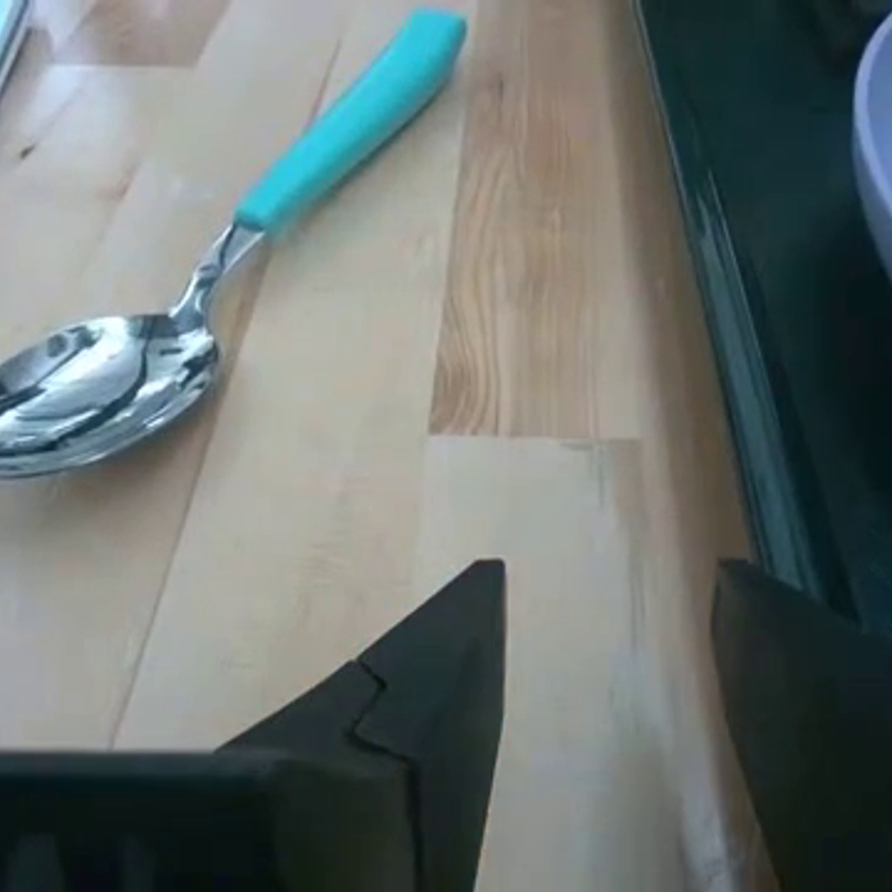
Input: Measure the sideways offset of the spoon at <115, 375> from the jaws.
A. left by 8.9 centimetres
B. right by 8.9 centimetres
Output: A.
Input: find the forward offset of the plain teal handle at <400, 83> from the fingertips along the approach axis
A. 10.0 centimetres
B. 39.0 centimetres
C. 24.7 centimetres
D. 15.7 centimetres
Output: D.
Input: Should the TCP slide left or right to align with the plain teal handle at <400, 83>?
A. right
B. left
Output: B.
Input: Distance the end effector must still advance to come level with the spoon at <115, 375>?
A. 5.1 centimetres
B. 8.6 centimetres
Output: A.
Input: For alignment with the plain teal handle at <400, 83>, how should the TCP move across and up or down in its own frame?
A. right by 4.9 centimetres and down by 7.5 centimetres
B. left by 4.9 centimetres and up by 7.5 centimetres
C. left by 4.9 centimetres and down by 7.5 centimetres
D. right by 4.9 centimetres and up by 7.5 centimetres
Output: B.
